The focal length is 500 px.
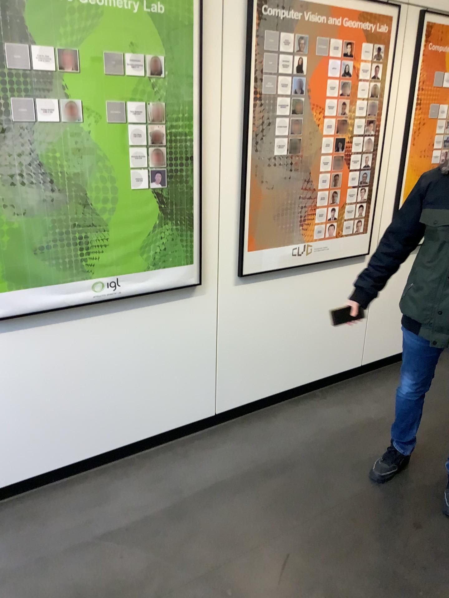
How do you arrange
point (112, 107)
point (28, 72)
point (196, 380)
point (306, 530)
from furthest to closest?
point (196, 380)
point (306, 530)
point (112, 107)
point (28, 72)

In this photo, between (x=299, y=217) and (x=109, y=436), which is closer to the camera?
(x=109, y=436)

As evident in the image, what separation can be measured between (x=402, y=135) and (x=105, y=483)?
7.87 feet

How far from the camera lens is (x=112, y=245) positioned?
2.05 metres

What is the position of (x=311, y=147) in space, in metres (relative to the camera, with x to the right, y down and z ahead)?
(0.43, -0.72, 2.47)

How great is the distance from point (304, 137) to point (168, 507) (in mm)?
1817

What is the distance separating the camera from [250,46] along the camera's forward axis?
7.00 ft

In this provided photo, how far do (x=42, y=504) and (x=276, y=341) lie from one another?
140 centimetres

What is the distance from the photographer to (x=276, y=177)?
2402 millimetres

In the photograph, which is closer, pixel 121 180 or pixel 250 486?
pixel 121 180

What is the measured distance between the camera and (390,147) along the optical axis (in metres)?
2.76

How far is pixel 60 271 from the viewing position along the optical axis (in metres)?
1.97

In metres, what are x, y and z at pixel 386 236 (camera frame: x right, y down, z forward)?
(0.68, -0.24, 2.09)

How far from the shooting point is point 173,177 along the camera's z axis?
2.12 m

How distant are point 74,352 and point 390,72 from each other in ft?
6.93

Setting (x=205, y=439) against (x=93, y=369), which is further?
(x=205, y=439)

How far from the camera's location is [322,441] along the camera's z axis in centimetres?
260

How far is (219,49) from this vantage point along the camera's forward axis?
2.07 m

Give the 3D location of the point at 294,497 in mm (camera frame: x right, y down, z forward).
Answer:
(315, 911, 2209)

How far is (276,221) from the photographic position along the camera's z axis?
2.49 m

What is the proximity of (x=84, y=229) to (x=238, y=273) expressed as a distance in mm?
824

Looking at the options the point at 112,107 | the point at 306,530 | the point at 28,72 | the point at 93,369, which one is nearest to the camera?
the point at 28,72

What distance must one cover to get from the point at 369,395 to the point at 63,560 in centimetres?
196
